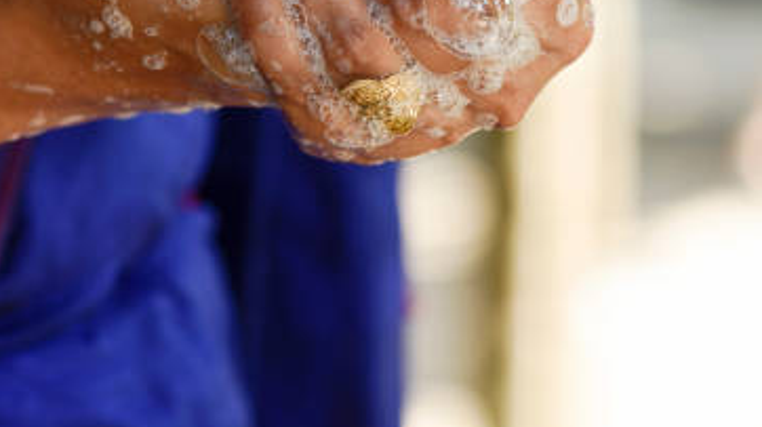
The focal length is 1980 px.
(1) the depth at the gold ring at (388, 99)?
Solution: approximately 48.9 cm
